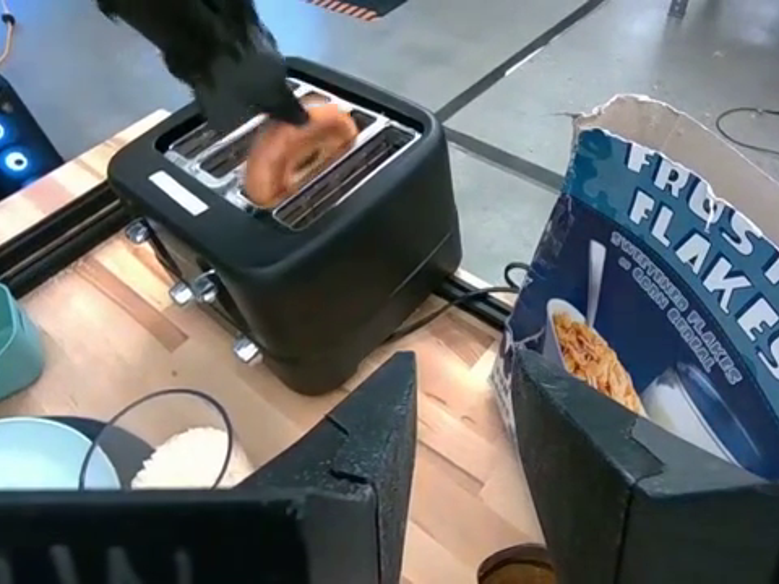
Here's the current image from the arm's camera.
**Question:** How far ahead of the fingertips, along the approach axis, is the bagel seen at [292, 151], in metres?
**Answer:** 0.327 metres.

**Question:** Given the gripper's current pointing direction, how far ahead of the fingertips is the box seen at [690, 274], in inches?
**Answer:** 5.5 inches.

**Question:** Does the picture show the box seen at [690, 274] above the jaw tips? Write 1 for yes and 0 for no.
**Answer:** 1.

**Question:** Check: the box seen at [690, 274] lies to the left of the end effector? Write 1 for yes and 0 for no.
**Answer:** 0

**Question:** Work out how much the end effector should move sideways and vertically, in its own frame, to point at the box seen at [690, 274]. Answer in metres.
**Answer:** Right by 0.113 metres and down by 0.025 metres.

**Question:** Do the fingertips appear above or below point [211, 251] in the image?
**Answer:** Below.

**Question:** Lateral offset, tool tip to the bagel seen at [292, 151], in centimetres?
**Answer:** Left by 11.5 centimetres.

